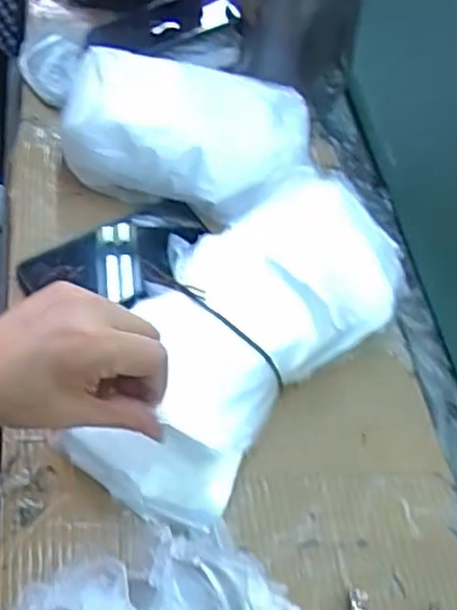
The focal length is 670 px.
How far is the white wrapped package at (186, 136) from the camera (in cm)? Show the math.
Edge pixels: (64, 103), (311, 165)
True span: about 23.4 cm
Span in pixels = sqrt((311 - 64)^2 + (165 - 103)^2) = 255 px
Depth = focal length * true span / span in pixels = 670 * 23.4 / 255 = 61.5 cm
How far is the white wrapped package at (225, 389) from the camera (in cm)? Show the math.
Edge pixels: (357, 197), (103, 487)
True span: about 29.0 cm
Span in pixels = sqrt((357 - 103)^2 + (487 - 197)^2) = 386 px
Depth = focal length * true span / span in pixels = 670 * 29.0 / 386 = 50.3 cm
